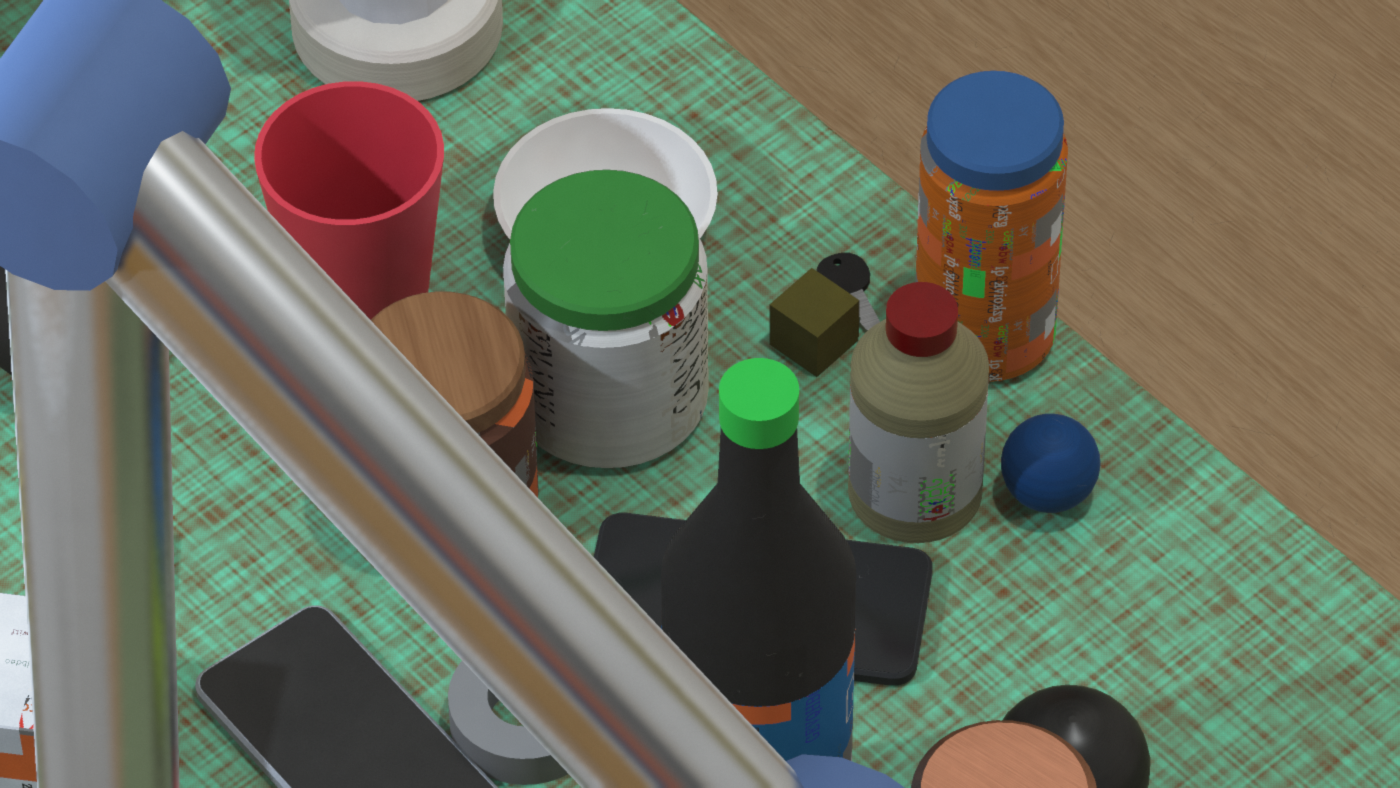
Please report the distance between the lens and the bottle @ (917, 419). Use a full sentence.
In this image, the depth of the bottle @ (917, 419) is roughly 2.41 m.
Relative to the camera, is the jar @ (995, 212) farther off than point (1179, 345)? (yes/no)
no
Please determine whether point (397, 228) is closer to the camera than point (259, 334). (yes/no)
no
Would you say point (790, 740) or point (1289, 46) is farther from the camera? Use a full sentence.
Comparing point (790, 740) with point (1289, 46), the object at greater depth is point (1289, 46).
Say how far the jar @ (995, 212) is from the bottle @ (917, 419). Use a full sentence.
Between the jar @ (995, 212) and the bottle @ (917, 419), the distance is 0.10 m.
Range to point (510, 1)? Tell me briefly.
The picture puts point (510, 1) at a depth of 2.67 m.
